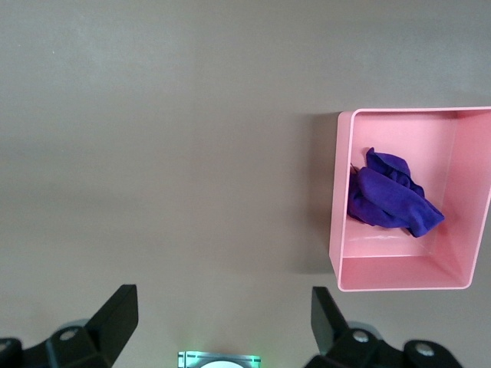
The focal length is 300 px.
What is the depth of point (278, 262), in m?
0.63
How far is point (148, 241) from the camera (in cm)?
61.3
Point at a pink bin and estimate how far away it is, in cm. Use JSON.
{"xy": [443, 143], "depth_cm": 55.7}
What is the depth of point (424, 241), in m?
0.61
